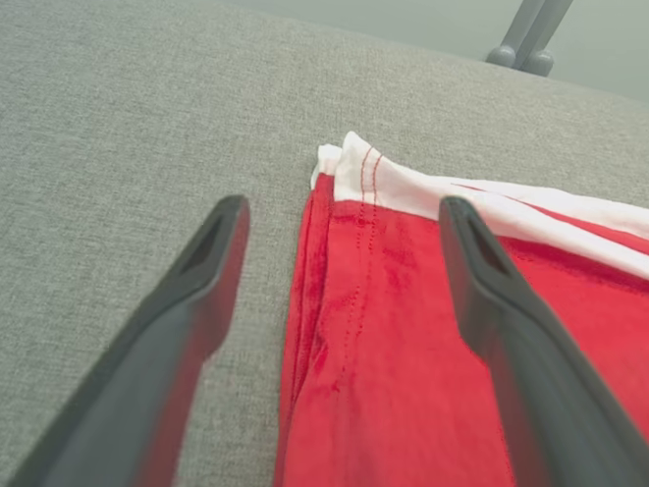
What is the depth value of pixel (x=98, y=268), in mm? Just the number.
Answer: 164
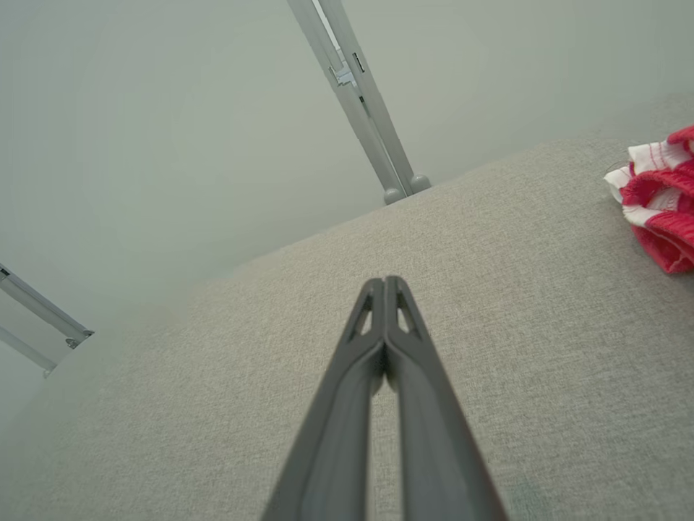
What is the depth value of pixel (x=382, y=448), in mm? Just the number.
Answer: 194
